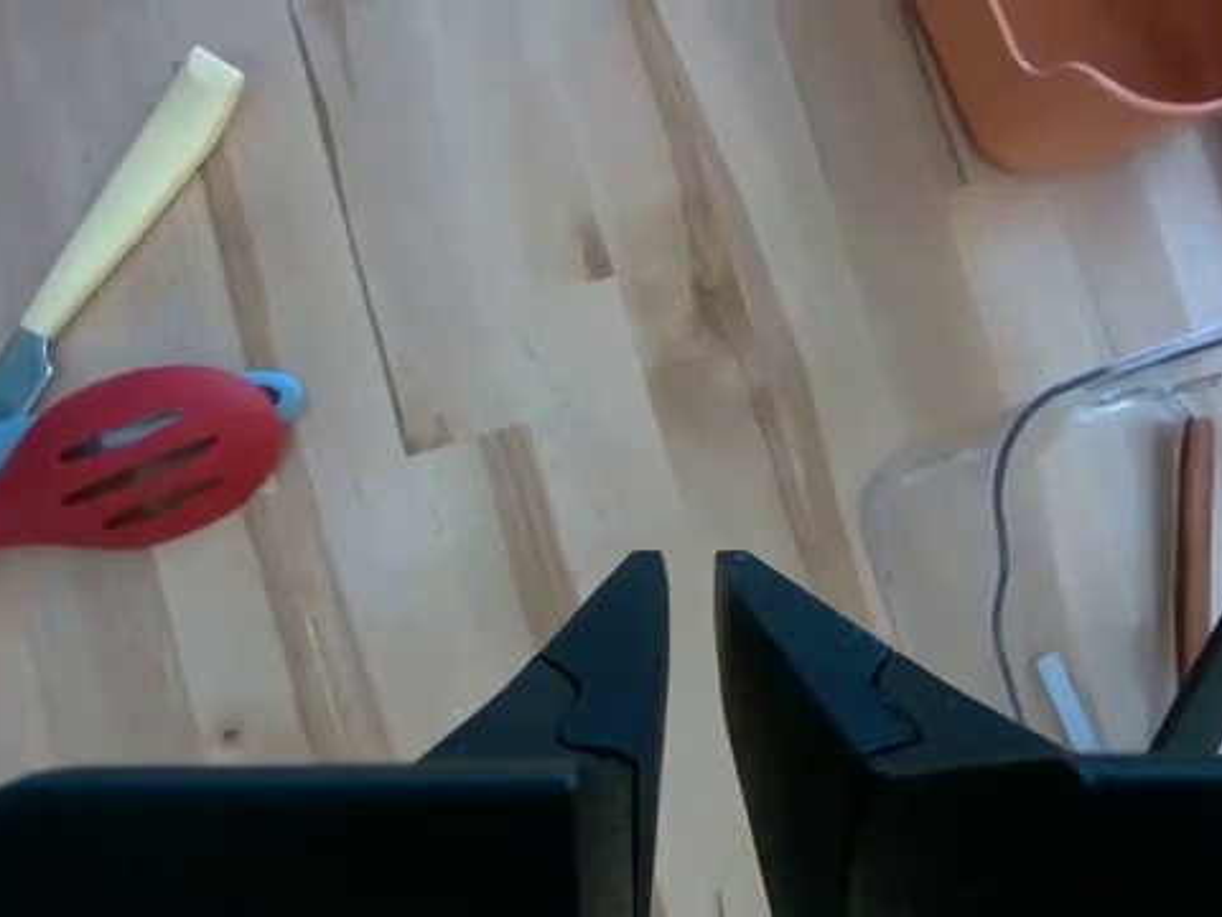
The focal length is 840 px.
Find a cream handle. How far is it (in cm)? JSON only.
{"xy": [187, 123], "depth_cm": 27.6}
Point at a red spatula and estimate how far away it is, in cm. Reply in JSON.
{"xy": [148, 457], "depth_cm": 25.4}
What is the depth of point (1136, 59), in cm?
33.4
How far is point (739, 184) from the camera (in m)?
0.311
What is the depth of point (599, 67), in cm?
30.8
